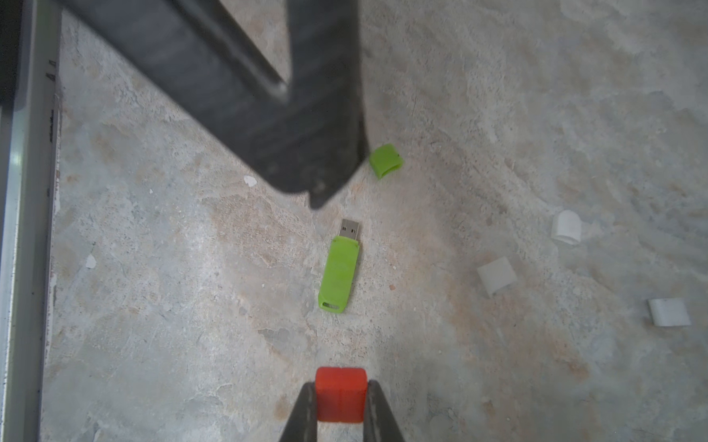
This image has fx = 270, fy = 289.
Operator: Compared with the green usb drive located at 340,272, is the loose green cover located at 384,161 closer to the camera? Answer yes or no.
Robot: no
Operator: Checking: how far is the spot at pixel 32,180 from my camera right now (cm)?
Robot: about 17.4 cm
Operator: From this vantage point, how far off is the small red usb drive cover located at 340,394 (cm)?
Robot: about 8.0 cm
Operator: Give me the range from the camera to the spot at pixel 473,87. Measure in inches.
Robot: about 8.9 in
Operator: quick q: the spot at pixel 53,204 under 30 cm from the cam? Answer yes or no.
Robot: yes
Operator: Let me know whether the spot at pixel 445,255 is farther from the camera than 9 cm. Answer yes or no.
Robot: yes
